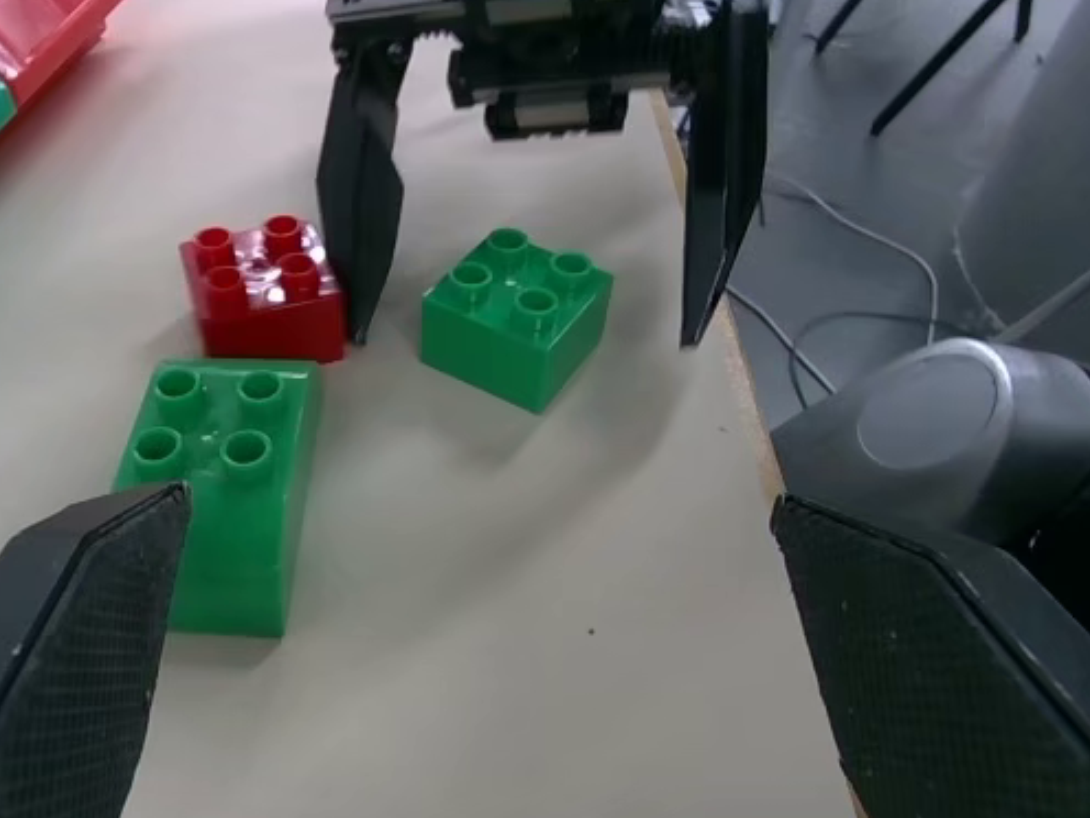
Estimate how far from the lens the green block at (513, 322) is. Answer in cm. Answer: 18.4 cm
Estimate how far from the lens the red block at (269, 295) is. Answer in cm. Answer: 19.4 cm
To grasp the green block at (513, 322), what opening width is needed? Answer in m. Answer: 0.039 m
